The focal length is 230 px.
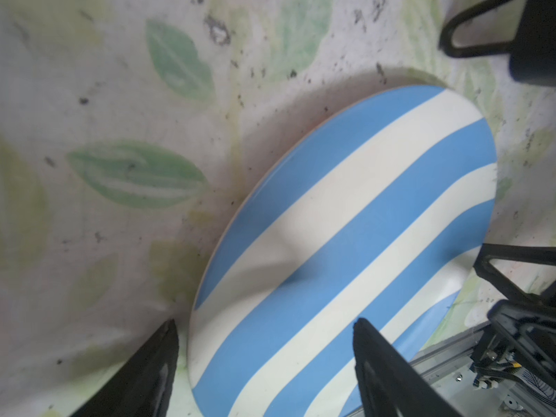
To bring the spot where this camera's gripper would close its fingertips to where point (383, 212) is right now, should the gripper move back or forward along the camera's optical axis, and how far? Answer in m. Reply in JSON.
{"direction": "forward", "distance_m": 0.025}

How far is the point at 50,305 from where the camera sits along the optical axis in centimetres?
7.1

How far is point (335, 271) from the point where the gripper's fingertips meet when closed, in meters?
0.046

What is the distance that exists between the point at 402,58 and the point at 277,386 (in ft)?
0.539

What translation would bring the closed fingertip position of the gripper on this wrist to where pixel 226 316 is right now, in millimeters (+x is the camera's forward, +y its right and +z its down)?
(3, -16, -6)

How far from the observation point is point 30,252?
0.064m

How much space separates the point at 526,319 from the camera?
0.139 m

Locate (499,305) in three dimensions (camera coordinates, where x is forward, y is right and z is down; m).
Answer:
(0.144, 0.127, 0.052)

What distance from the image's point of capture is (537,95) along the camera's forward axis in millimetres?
159

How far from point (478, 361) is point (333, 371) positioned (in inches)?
11.23

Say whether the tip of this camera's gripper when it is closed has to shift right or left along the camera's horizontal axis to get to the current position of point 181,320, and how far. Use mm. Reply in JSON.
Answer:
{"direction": "left", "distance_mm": 35}

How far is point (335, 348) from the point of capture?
0.489 ft

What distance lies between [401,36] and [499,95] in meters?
0.090

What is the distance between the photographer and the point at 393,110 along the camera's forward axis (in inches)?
3.73

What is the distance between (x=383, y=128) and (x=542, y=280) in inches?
16.55

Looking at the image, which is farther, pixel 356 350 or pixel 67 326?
pixel 356 350

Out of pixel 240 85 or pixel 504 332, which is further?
pixel 504 332

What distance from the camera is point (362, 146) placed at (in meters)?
0.096

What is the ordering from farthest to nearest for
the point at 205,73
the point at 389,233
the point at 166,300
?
the point at 389,233, the point at 166,300, the point at 205,73

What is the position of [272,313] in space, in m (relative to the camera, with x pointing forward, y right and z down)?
(0.110, -0.003, 0.045)

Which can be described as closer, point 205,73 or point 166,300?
point 205,73

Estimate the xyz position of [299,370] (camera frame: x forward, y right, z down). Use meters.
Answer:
(0.139, 0.012, 0.088)

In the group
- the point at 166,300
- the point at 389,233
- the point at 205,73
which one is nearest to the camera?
the point at 205,73

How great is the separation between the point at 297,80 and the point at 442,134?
7.9cm

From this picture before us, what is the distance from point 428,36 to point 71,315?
169 millimetres

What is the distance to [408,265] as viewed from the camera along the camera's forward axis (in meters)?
0.152

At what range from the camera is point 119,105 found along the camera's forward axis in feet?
0.200
